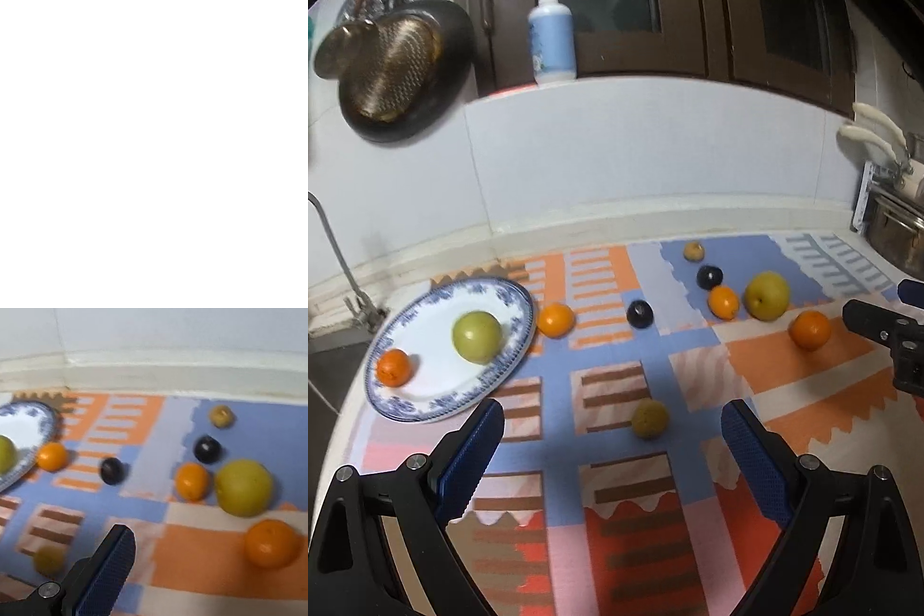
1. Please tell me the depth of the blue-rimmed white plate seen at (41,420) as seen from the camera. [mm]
The depth is 416 millimeters.
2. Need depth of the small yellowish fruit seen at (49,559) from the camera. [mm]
Around 232 millimeters.
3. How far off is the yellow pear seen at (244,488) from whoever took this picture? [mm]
The yellow pear seen at (244,488) sits about 231 millimeters away.
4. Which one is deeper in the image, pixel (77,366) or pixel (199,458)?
The farther one is pixel (77,366).
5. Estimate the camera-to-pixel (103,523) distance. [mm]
Pixel (103,523) sits about 277 millimeters away.
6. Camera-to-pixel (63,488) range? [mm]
Somewhere near 321 millimeters.
